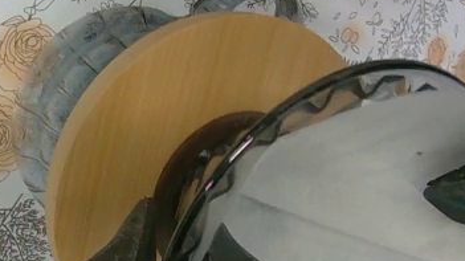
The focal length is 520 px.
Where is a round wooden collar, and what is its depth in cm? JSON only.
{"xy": [203, 69], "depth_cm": 18.7}
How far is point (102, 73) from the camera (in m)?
0.178
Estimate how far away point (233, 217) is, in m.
0.134
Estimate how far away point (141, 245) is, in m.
0.107
